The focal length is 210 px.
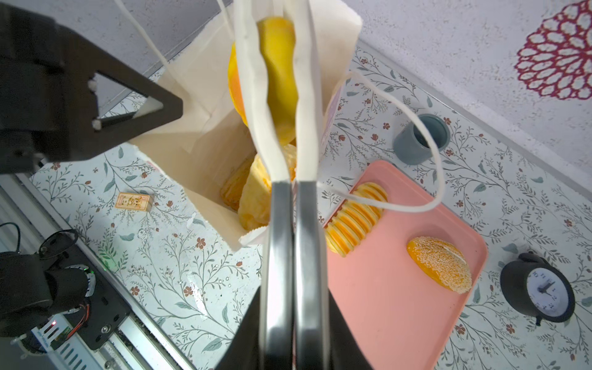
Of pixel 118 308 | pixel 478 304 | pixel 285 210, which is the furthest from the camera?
pixel 478 304

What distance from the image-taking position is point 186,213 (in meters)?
0.403

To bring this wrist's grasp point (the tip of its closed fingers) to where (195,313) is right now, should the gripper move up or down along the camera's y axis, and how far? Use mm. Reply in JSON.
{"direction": "down", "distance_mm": 165}

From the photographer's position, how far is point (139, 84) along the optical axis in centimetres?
14.5

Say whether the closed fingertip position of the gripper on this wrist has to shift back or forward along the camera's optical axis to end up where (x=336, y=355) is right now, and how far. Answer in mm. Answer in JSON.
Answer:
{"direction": "back", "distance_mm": 35}

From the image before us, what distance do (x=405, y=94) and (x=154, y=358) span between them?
0.699 m

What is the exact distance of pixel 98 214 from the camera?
0.397m

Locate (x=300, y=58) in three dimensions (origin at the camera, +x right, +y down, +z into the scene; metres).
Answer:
(0.003, -0.050, 0.092)

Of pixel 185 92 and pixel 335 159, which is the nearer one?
pixel 185 92

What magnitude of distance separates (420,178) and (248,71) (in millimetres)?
456

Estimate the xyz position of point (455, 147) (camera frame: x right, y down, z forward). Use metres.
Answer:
(0.363, -0.069, 0.464)

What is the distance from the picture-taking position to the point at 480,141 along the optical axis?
470mm

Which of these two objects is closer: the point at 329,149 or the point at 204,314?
the point at 204,314

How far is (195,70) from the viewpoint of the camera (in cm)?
18.7

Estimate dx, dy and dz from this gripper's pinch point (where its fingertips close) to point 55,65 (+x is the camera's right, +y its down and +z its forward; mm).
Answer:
(-119, -105, 9)

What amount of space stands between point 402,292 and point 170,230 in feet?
1.457

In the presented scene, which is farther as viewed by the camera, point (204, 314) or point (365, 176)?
point (365, 176)

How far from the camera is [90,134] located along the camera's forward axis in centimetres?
12.2

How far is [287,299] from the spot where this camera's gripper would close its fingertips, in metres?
0.033

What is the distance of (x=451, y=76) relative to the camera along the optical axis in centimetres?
49.2

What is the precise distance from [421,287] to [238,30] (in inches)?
17.96

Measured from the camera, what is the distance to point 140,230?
1.285ft

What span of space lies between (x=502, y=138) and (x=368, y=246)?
405 mm

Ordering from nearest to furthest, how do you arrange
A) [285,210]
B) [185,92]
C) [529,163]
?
[285,210] < [185,92] < [529,163]

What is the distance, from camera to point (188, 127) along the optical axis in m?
0.198

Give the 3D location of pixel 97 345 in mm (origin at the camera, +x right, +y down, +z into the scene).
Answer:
(-315, 248, 330)

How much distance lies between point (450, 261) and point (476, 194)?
184mm
